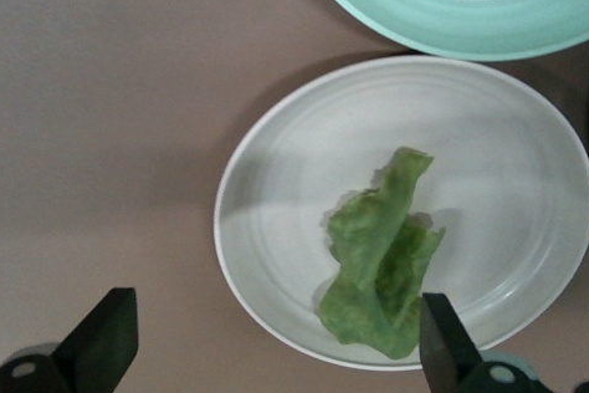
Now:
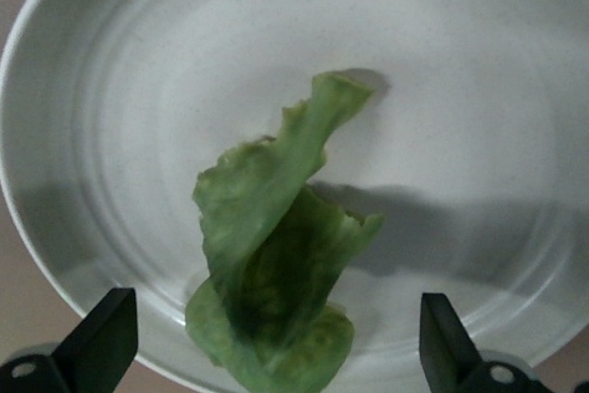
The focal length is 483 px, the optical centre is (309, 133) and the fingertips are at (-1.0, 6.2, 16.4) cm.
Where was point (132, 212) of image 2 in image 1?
[278, 248]
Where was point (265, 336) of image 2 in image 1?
[390, 308]
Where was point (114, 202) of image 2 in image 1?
[267, 243]
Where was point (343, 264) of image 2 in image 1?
[429, 257]
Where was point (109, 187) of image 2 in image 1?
[265, 234]
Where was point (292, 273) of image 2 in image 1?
[395, 269]
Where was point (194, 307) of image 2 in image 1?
[327, 304]
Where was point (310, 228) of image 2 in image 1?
[402, 241]
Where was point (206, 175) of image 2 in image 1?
[337, 218]
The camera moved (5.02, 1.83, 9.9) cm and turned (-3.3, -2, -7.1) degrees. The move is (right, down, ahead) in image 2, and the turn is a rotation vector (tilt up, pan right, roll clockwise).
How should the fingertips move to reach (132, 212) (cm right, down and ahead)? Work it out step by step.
Match in image 1: (278, 248)
Lens distortion: small
With the camera's turn undone = (278, 248) rotated by (3.3, 2, 7.1) degrees = (283, 215)
Shift in x = 283 − 132 = 151 px
Pixels from centre = 283 − 309 = -26 px
Depth = (focal length × move right − pixels from centre × move ahead) / shift = (483 × 5.02 − (-26) × 9.9) / 151 = (2424.66 − (-257.4)) / 151 = 2682.06 / 151 = 17.8 cm
Right of the camera = (x − centre x) × depth / focal length = (132 − 309) × 17.8 / 483 = -6.5 cm
Down from the camera = (y − centre y) × depth / focal length = (212 − 133) × 17.8 / 483 = 2.9 cm
From the fingertips = (right, down, depth) − fingertips = (-6.5, 2.9, 17.8) − (-1.0, 6.2, 16.4) = (-5.5, -3.3, 1.4) cm
If I closed now, would that point be between the fingertips? no
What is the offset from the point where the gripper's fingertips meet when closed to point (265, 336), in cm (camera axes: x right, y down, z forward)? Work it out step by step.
Match in image 1: (390, 308)
Lens distortion: small
With the camera's turn undone = (390, 308) rotated by (3.3, 2, 7.1) degrees = (385, 288)
Shift in x = 385 − 265 = 120 px
Pixels from centre = 385 − 309 = 76 px
Depth = (focal length × move right − pixels from centre × move ahead) / shift = (483 × 5.02 − 76 × 9.9) / 120 = (2424.66 − 752.4) / 120 = 1672.26 / 120 = 13.9 cm
Right of the camera = (x − centre x) × depth / focal length = (265 − 309) × 13.9 / 483 = -1.3 cm
Down from the camera = (y − centre y) × depth / focal length = (336 − 133) × 13.9 / 483 = 5.8 cm
From the fingertips = (right, down, depth) − fingertips = (-1.3, 5.8, 13.9) − (-1.0, 6.2, 16.4) = (-0.3, -0.4, -2.5) cm
If I closed now, would that point be between the fingertips? yes
